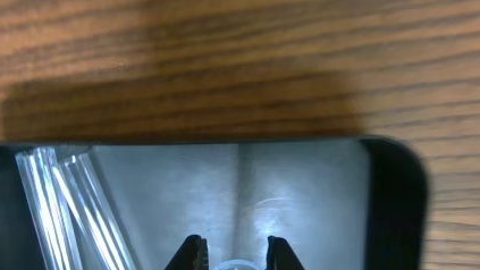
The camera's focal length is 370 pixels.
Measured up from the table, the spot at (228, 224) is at 0 mm.
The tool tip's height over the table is 81 mm.
